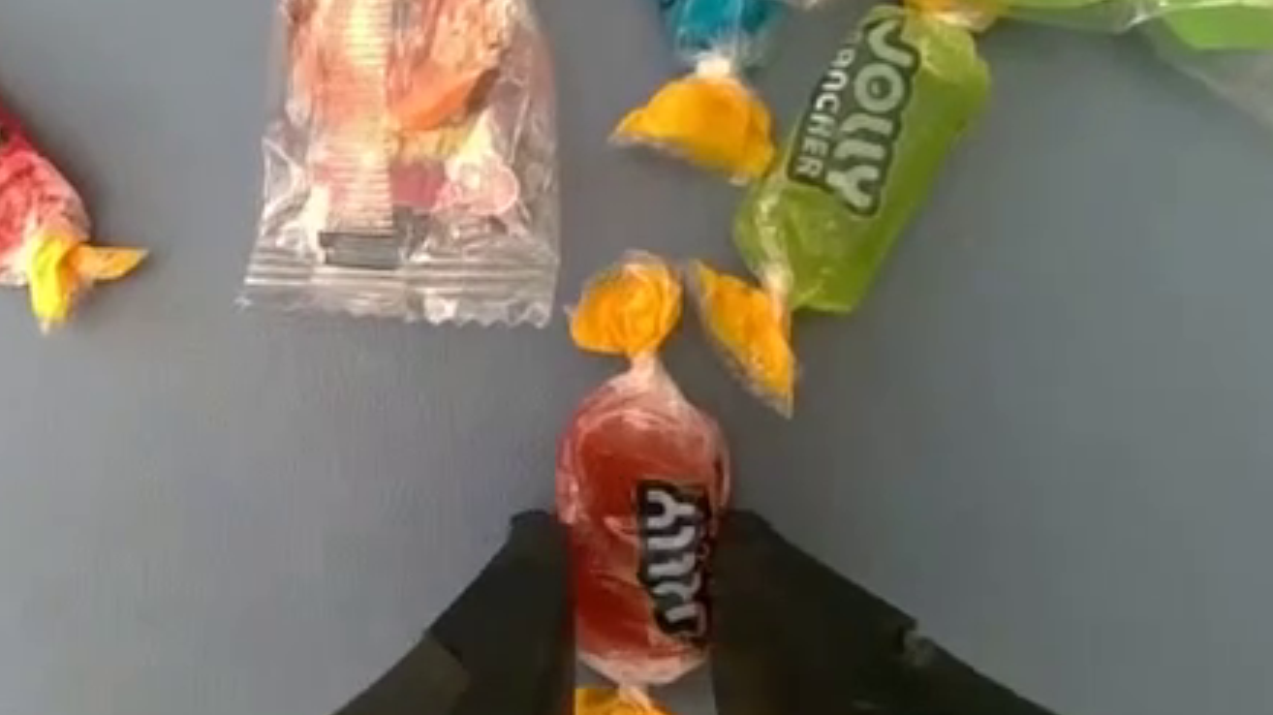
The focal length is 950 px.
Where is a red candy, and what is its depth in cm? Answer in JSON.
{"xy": [635, 521], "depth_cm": 10.1}
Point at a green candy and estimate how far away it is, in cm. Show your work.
Pixel: (861, 140)
Edge pixels: (788, 275), (945, 20)
Span in the image = sqrt((945 - 788)**2 + (275 - 20)**2) = 299 px
True span ~ 3.1 cm
Depth = focal length * true span / span in the image = 950 * 3.1 / 299 = 9.8 cm
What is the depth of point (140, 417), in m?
0.110
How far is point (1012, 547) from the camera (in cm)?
10.8
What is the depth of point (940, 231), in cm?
10.7
